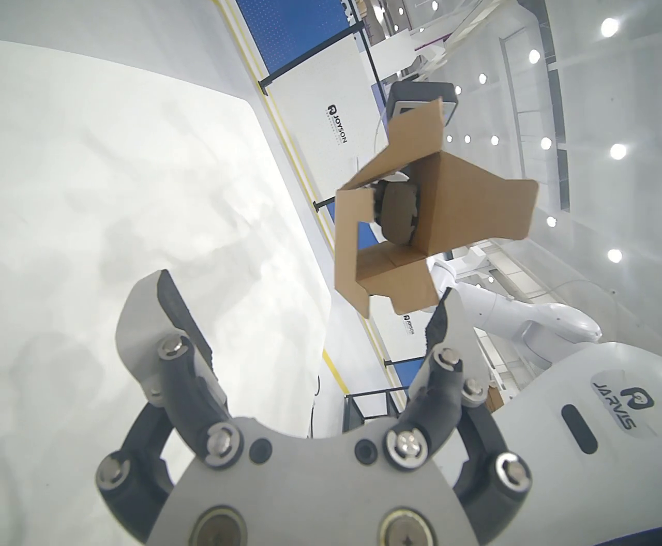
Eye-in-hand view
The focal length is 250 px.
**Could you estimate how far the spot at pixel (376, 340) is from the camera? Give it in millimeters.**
3803 millimeters

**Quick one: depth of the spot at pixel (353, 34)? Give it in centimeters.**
224.5 centimeters

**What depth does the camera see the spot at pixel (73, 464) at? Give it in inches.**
5.6 inches

